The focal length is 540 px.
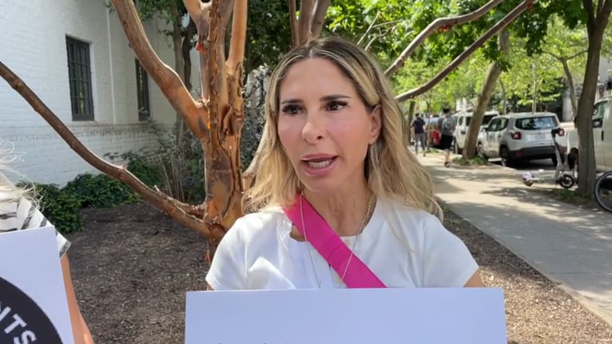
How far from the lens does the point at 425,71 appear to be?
27.7m

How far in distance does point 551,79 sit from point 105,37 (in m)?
27.4

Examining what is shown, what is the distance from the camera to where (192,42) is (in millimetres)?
13103

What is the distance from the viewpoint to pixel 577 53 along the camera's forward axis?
78.1ft

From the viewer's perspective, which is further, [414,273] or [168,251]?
[168,251]

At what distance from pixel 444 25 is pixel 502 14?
3950 mm

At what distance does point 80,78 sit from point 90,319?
7.04 m

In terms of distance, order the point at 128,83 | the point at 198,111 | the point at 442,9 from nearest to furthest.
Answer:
the point at 198,111 → the point at 442,9 → the point at 128,83

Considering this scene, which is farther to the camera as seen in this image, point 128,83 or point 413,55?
point 128,83

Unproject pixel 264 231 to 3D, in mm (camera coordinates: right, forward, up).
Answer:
(-127, 1668, -183)

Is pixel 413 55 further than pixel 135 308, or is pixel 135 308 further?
pixel 413 55

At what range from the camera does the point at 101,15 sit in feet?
36.1

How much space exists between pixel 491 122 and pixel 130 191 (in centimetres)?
1404

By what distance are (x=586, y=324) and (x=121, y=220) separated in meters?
6.08

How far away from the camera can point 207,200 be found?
2.97 metres

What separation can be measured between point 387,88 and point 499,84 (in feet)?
119

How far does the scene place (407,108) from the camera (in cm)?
4169

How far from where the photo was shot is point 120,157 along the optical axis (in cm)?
1082

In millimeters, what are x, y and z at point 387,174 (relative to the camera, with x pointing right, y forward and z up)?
(271, 1798, -8)

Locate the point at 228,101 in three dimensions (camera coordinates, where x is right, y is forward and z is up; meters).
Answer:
(-0.41, 2.85, 0.37)

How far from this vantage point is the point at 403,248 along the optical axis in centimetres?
161

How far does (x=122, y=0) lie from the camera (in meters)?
2.75

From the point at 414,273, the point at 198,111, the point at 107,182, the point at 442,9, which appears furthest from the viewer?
the point at 107,182
